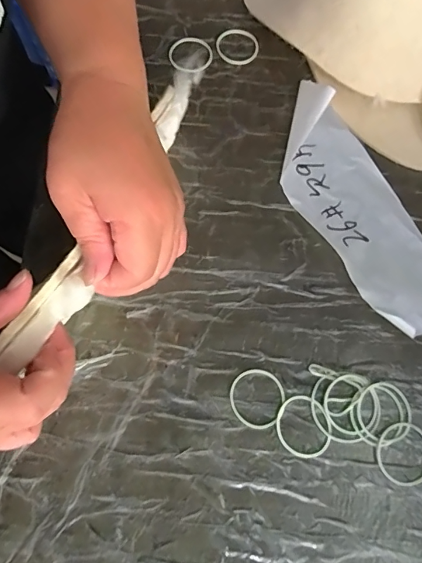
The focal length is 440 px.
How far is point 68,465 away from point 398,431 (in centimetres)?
23.5

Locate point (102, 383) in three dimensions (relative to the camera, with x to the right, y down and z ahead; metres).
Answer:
(-0.080, 0.076, 0.323)

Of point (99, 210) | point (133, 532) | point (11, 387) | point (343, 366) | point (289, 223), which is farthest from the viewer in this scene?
point (289, 223)

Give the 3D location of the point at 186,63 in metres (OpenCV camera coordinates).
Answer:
(-0.024, -0.213, 0.426)

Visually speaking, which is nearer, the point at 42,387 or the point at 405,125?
the point at 42,387

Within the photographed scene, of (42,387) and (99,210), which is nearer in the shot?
(42,387)

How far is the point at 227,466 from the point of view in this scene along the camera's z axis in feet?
1.011

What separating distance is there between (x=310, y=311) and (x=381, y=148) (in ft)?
0.557

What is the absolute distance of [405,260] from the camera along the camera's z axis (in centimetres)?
35.4

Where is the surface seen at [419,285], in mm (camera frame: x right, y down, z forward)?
(165, 3, 345)

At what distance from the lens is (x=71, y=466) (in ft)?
0.994

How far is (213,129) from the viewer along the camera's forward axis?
40.2cm

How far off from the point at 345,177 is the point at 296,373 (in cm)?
17.9

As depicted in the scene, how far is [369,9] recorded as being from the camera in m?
0.357

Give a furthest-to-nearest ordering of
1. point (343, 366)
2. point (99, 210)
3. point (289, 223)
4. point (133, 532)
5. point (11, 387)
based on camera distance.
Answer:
point (289, 223), point (343, 366), point (133, 532), point (99, 210), point (11, 387)

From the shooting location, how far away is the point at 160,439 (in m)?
0.313

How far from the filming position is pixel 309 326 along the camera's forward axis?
0.342m

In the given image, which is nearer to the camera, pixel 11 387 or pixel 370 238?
pixel 11 387

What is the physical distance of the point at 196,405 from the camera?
0.322m

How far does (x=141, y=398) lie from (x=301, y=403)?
0.388ft

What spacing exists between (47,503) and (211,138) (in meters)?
0.321

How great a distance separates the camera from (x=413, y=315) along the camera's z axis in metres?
0.339

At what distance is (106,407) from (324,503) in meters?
0.167
